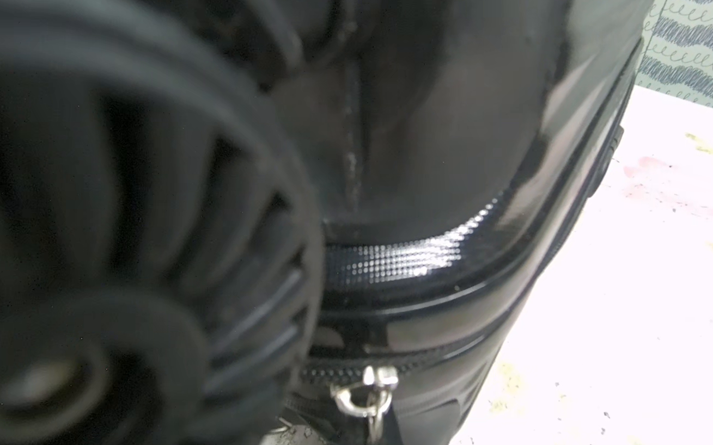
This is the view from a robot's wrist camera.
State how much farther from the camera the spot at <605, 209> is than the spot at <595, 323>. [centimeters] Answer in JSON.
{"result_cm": 9}
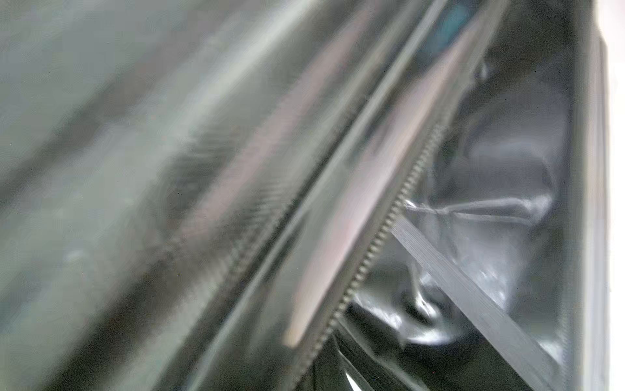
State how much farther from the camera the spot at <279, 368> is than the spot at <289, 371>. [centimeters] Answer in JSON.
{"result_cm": 2}
